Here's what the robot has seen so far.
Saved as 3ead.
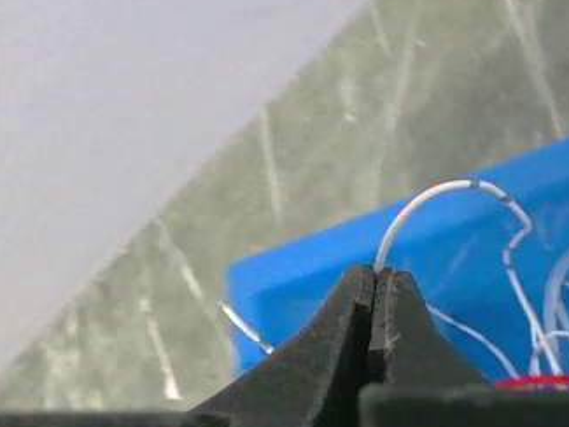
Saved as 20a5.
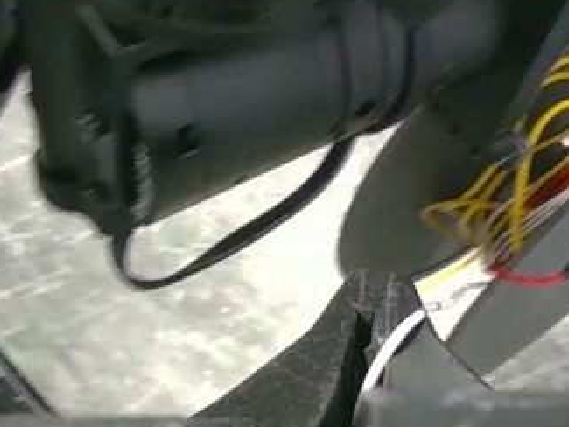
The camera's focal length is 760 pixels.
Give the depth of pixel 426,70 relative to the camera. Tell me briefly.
17.6 centimeters.
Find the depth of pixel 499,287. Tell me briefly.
Roughly 26.5 centimeters from the viewpoint.
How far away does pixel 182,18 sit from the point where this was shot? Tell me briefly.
I'd say 12.3 centimeters.
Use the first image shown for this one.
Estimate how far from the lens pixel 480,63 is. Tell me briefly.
About 32.0 centimeters.
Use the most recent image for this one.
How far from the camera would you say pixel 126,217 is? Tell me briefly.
Close to 16.6 centimeters.
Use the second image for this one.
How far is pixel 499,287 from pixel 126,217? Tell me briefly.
They're about 15.0 centimeters apart.
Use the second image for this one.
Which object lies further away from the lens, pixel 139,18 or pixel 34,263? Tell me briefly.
That's pixel 34,263.
